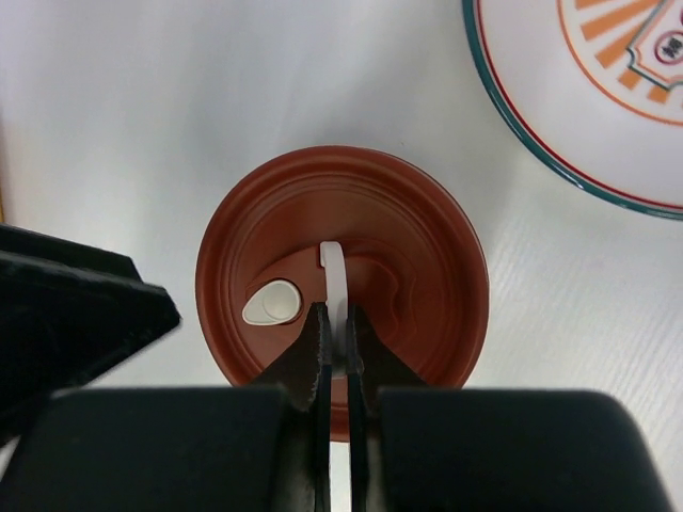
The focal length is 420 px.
How much farther forward along the gripper's pointing direction is the patterned plate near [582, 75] than the fingertips? -> roughly 91 mm
What lateral offset separates the patterned plate from the gripper's fingertips? -> right: 102 mm
